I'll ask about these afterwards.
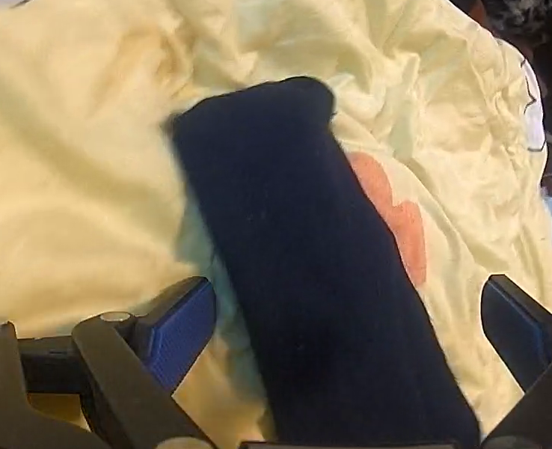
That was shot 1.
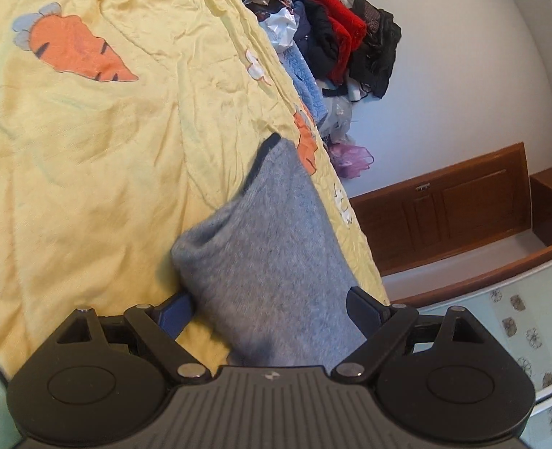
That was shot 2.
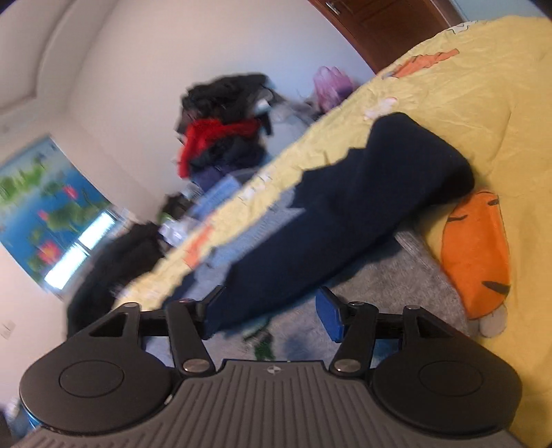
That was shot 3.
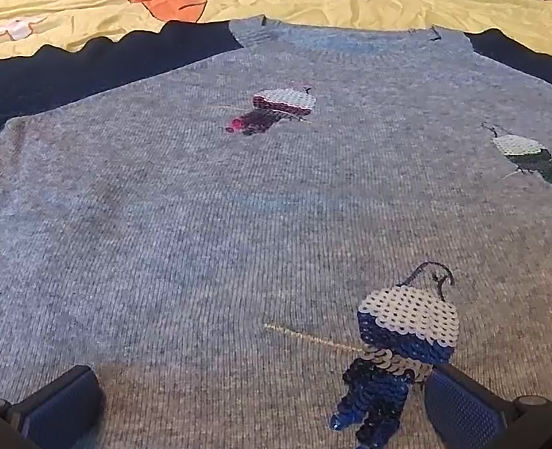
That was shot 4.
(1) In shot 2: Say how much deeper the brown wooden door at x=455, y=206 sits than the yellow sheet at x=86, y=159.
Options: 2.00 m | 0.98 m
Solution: 2.00 m
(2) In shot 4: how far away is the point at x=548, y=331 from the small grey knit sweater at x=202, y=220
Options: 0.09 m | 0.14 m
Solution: 0.14 m
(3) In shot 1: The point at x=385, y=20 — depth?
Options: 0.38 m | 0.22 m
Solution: 0.22 m
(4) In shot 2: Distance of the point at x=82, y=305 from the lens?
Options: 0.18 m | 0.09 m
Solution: 0.09 m
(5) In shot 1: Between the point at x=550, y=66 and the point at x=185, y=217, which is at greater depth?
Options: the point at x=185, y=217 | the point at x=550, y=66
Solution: the point at x=550, y=66
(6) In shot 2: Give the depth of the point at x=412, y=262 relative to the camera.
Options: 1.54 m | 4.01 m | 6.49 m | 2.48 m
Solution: 2.48 m
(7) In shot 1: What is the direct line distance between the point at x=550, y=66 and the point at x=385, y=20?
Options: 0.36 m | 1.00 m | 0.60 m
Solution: 0.36 m
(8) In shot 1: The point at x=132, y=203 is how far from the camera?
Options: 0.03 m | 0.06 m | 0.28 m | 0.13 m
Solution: 0.13 m
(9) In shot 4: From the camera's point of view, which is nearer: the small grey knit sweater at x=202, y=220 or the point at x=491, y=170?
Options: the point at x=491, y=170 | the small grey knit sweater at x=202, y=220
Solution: the small grey knit sweater at x=202, y=220
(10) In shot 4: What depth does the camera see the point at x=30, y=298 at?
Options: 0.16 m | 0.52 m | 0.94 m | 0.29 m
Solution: 0.16 m
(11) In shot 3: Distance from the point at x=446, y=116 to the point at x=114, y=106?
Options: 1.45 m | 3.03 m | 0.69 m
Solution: 3.03 m
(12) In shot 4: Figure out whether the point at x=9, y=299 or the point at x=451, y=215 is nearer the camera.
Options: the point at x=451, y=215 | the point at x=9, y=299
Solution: the point at x=9, y=299
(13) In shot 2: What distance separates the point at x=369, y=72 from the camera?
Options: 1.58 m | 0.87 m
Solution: 1.58 m
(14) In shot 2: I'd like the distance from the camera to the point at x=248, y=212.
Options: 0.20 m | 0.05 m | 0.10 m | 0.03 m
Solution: 0.20 m
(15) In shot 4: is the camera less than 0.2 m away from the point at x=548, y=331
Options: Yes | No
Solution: Yes
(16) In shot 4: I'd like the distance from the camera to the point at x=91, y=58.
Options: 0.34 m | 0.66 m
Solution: 0.34 m
